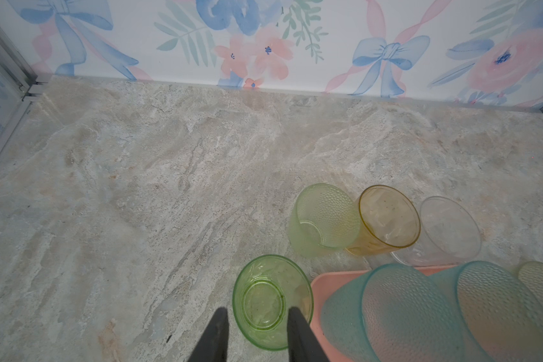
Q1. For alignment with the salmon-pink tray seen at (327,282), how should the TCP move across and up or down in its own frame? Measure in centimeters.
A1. Right: 8.8 cm / down: 12.8 cm.

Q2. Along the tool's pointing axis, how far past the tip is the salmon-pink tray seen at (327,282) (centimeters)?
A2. 13.5 cm.

